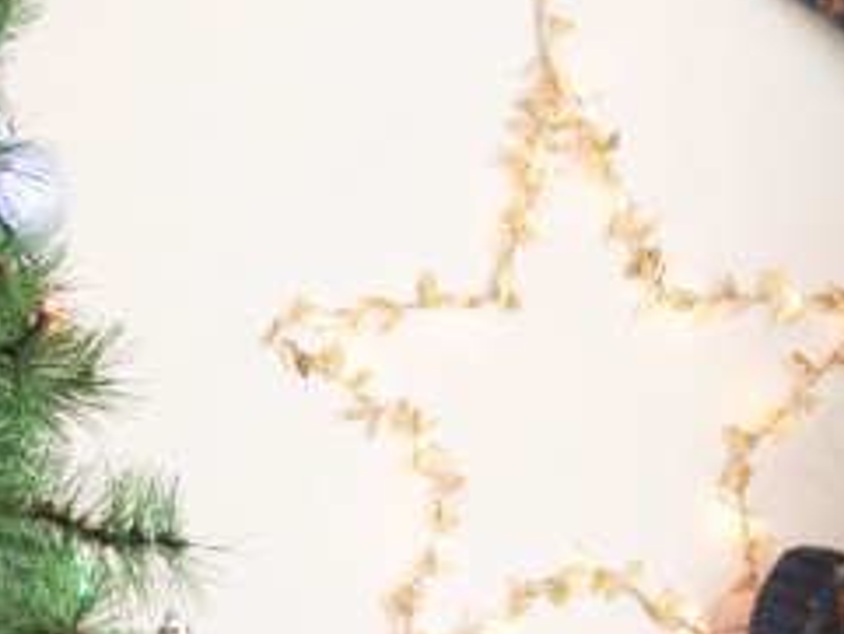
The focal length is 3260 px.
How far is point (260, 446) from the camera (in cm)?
180.5
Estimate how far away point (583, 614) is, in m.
1.813
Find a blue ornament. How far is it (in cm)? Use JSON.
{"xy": [26, 187], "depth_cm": 142.7}
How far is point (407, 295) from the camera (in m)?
1.806
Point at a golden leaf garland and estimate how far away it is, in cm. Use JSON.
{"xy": [642, 260], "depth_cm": 180.8}
